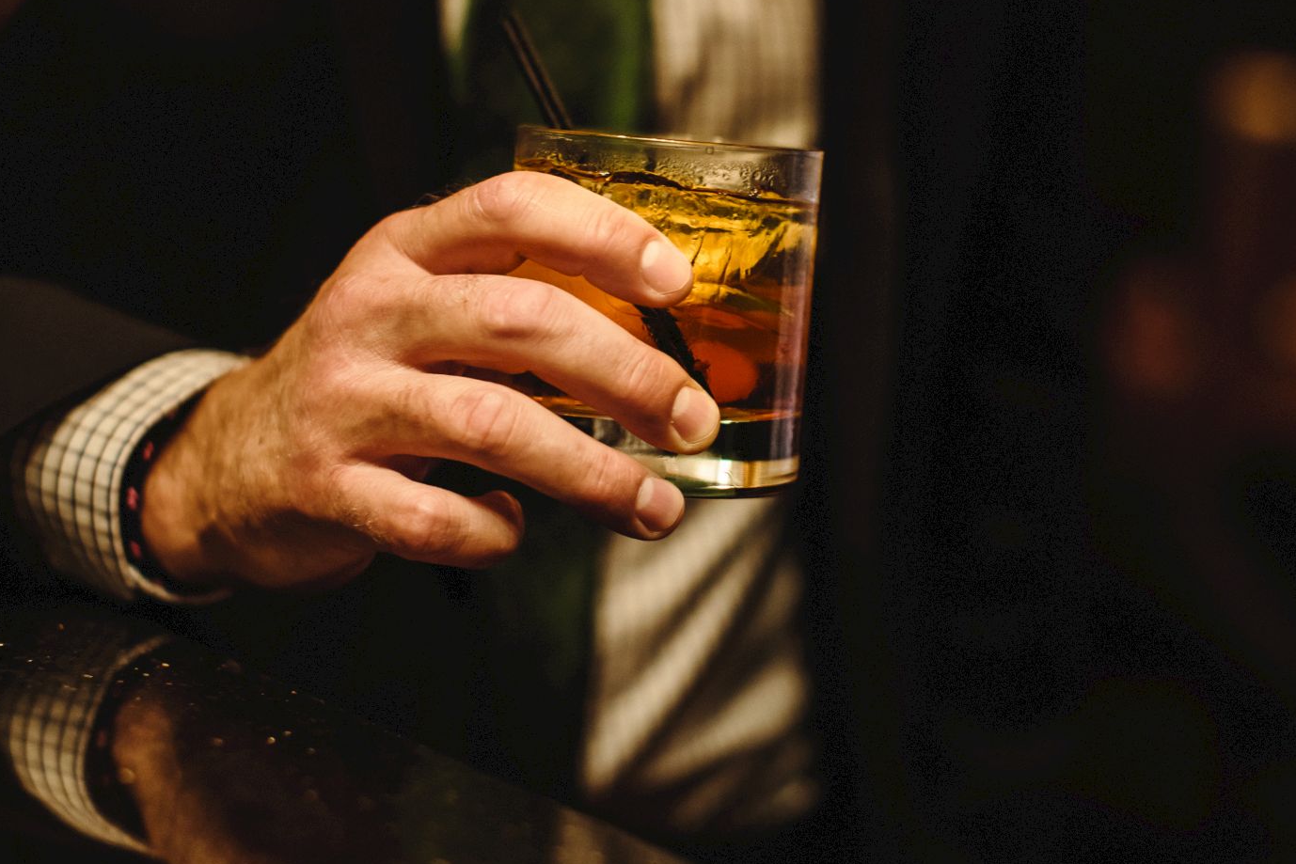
Find the depth of the black cocktail straw. (in inches)
19.2 inches
Find the depth of the glass rim at (676,141). (in inches)
17.1 inches
Find the depth of the spot at pixel (429,265). (in inches)
17.3 inches
Find the depth of the spot at pixel (351,317). (in inches)
17.5 inches
Find the depth of the spot at pixel (645,163). (in inches)
17.3 inches
Find the depth of the spot at pixel (621,249). (in inches)
16.2 inches
Could you work out the distance between the glass rim at (676,141) and the spot at pixel (621,249), in inches?
1.5 inches
How far off is the spot at pixel (645,163) from the black cocktail straw at (561,118), in inches?
2.3 inches
